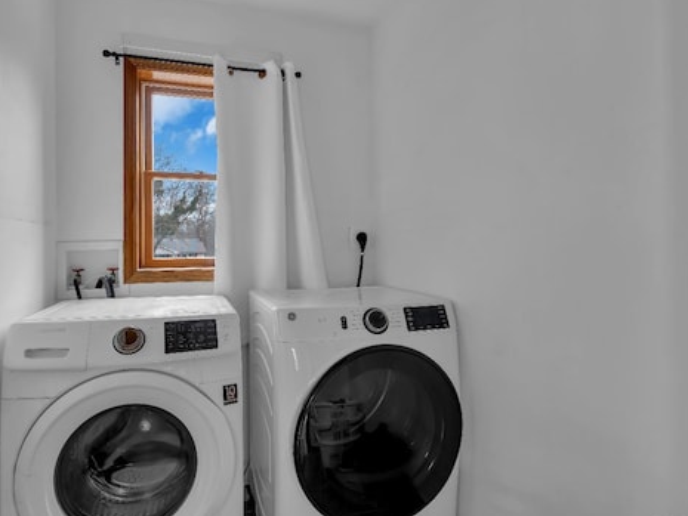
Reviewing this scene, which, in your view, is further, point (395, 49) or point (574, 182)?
point (395, 49)

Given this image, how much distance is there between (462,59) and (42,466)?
6.35 ft

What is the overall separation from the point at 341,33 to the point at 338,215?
103 cm

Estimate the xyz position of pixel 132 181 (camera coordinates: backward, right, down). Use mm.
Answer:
(-2004, -1049, -383)

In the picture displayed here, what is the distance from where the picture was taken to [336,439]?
146 centimetres

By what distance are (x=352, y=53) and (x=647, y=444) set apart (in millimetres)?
2202

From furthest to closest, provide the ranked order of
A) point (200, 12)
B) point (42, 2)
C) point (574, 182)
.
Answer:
point (200, 12) > point (42, 2) > point (574, 182)

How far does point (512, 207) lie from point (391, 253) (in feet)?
2.93

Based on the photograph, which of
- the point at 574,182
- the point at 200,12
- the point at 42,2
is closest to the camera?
the point at 574,182

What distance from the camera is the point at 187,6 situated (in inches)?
79.6

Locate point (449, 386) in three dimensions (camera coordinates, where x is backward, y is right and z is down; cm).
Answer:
(-145, 37, 45)

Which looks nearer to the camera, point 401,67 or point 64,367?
point 64,367

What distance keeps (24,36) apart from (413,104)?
1567 millimetres

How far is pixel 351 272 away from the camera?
232cm

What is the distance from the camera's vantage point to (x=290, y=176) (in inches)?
85.5

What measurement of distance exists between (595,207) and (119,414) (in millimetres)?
1562

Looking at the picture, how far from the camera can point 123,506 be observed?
1356 millimetres

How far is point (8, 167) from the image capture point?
1356 millimetres

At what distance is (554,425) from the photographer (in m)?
1.16

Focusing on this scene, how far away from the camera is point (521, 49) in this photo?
1.25 m

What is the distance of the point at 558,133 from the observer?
1.12 metres

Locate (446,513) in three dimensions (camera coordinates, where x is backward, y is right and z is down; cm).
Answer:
(-149, 37, 92)

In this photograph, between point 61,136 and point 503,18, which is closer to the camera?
point 503,18
